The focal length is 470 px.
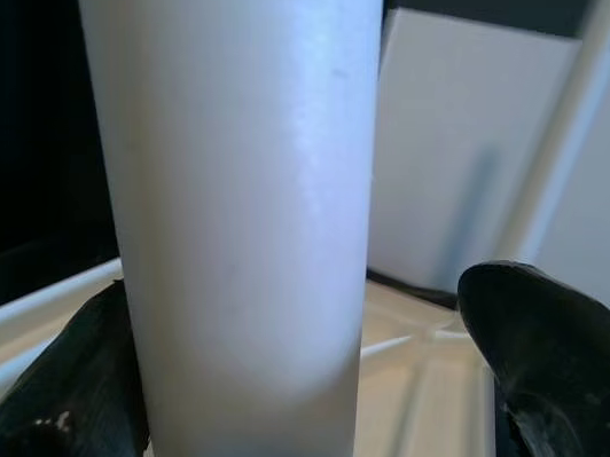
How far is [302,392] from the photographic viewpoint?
70mm

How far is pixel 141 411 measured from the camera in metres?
0.07

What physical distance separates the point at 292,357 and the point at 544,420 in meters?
0.04

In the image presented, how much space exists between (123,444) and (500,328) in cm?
6.5

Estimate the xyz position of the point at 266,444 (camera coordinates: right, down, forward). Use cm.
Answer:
(-0.6, 3.3, 7.0)

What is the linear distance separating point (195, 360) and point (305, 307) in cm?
1.7

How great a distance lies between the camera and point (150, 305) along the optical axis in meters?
0.07

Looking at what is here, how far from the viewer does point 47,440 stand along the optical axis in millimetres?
55

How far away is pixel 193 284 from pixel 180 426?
0.03m

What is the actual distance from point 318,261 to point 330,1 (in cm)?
3.3

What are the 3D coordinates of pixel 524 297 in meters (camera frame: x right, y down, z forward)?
(0.037, 0.012, 0.079)

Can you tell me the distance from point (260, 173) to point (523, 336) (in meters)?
0.05

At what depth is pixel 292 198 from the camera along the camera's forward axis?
2.38 inches

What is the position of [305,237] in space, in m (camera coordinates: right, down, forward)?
(0.000, 0.001, 0.063)

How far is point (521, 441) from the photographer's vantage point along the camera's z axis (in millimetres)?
88

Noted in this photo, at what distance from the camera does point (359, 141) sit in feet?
0.22

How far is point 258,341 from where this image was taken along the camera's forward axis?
0.06 metres

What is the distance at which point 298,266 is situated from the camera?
6.4cm
